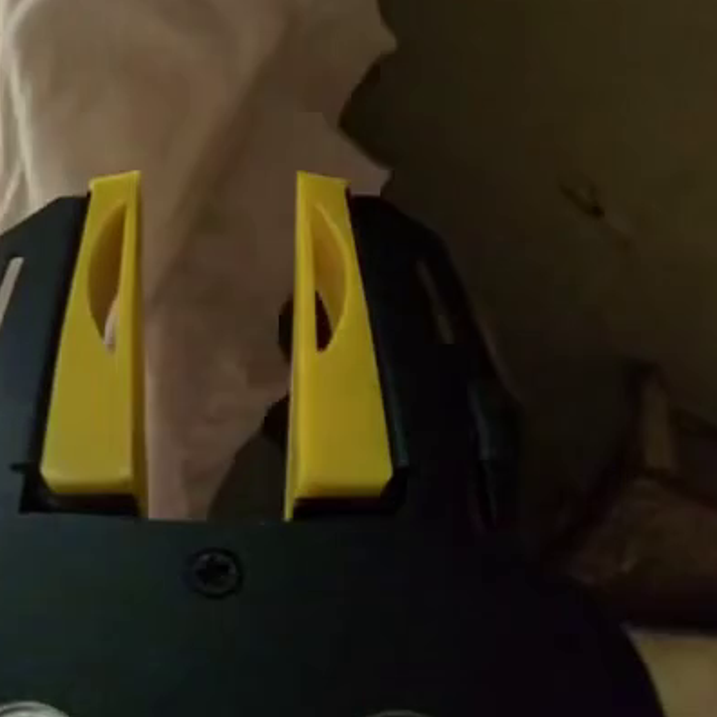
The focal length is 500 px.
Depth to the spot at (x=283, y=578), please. About 0.055 meters
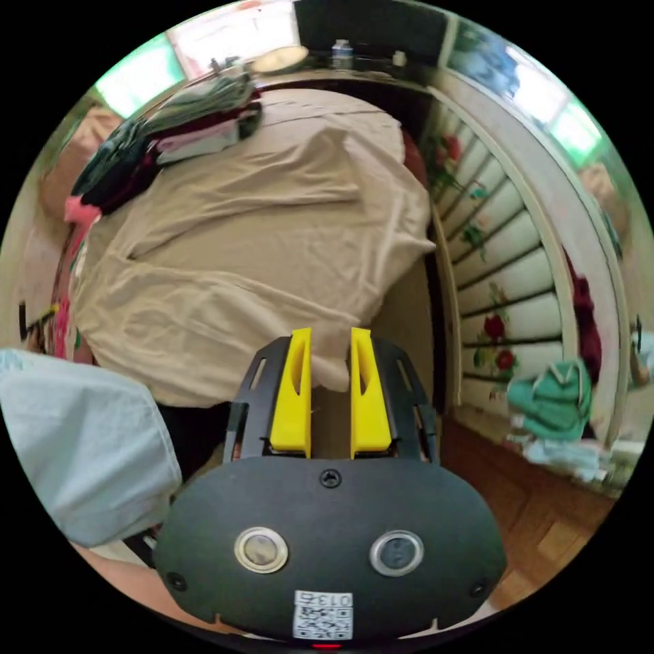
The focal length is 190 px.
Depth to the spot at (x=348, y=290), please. About 0.300 meters
